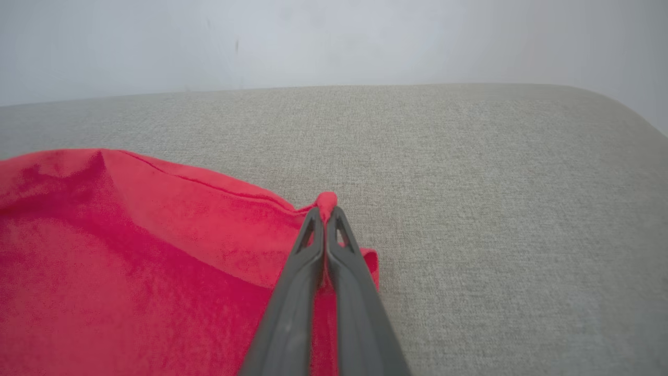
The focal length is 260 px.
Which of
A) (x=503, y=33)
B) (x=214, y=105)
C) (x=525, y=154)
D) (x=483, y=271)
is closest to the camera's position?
(x=483, y=271)

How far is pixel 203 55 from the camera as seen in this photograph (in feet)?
1.329

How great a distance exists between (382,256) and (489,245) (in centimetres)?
6.1

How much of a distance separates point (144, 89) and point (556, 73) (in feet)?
2.275

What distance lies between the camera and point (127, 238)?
153 mm

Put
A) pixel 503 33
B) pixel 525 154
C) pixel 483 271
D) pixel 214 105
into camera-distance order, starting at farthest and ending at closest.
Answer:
pixel 503 33
pixel 214 105
pixel 525 154
pixel 483 271

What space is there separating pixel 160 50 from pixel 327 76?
273 mm

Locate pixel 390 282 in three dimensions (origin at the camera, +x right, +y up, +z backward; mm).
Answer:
(29, -39, -132)

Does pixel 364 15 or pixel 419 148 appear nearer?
pixel 419 148

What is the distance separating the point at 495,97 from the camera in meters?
0.250

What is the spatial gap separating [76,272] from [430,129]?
0.263 meters

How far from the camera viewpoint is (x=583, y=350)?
109 millimetres

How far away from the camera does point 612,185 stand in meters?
0.167

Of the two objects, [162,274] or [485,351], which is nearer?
[485,351]

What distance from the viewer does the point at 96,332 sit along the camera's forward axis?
0.121m

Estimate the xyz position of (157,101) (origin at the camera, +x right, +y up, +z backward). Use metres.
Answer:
(-0.207, 0.124, -0.295)

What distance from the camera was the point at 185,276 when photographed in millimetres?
137

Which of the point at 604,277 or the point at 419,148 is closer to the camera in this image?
the point at 604,277

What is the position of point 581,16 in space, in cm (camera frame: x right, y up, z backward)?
(33.6, 25.8, -32.3)

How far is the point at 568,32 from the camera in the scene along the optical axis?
0.339 meters

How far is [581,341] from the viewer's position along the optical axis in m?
0.111

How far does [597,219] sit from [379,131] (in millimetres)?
158

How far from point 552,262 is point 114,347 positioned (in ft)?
0.741
